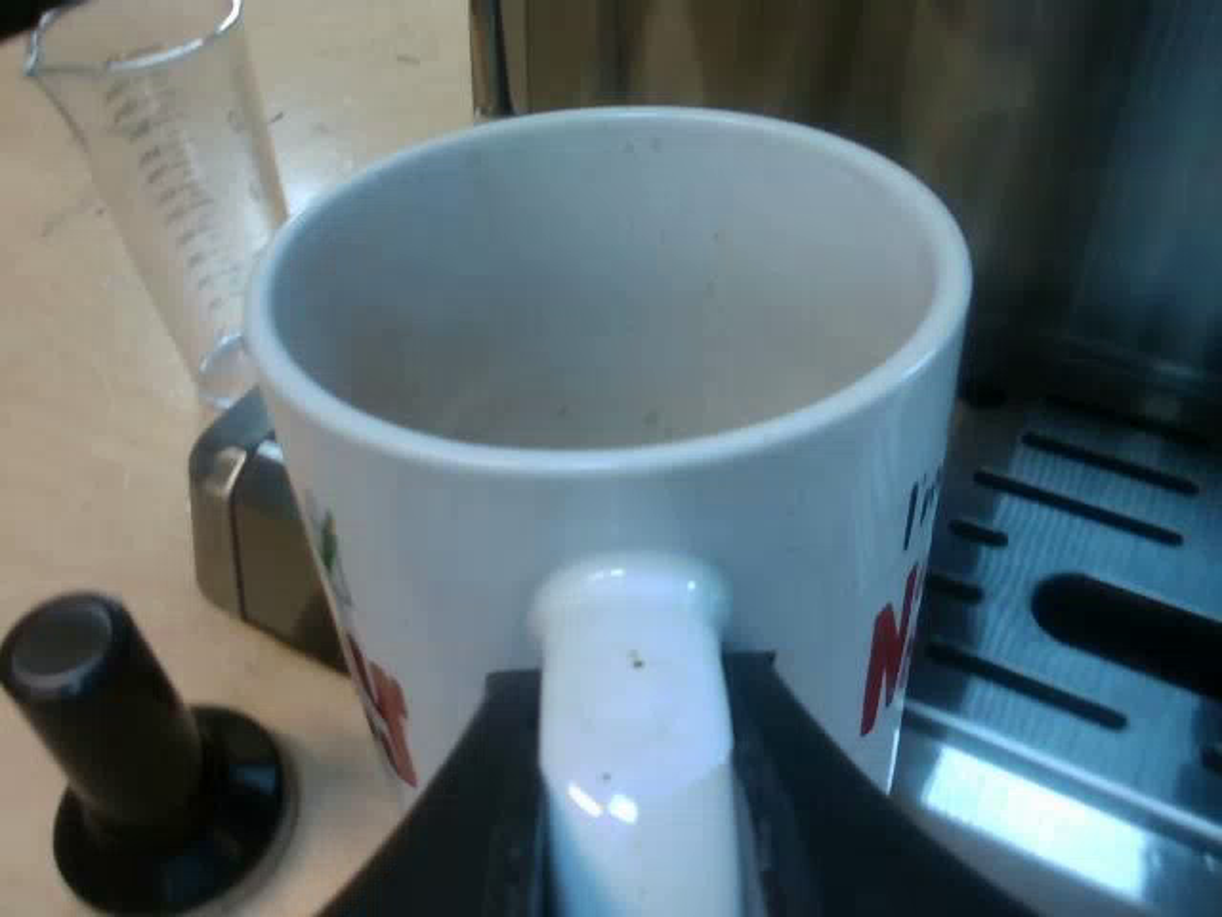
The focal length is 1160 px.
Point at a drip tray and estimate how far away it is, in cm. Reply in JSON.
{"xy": [1062, 740], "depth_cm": 20.5}
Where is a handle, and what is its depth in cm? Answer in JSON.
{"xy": [634, 707], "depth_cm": 9.5}
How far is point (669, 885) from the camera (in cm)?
8.4
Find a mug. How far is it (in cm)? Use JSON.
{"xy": [608, 371], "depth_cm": 18.3}
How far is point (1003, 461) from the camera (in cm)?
25.5
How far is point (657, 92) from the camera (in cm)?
28.3
